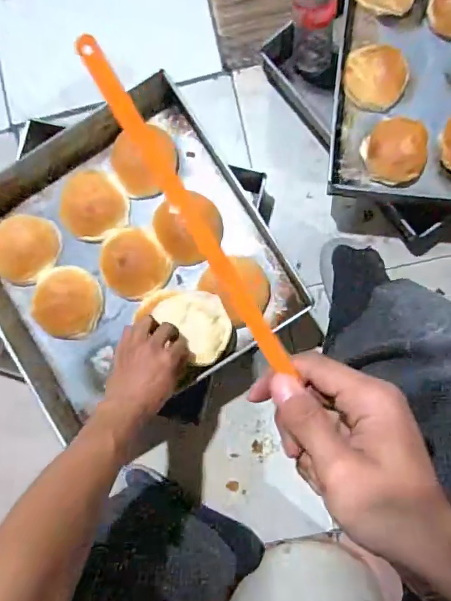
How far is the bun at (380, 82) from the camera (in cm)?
70.7
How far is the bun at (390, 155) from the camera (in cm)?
69.8
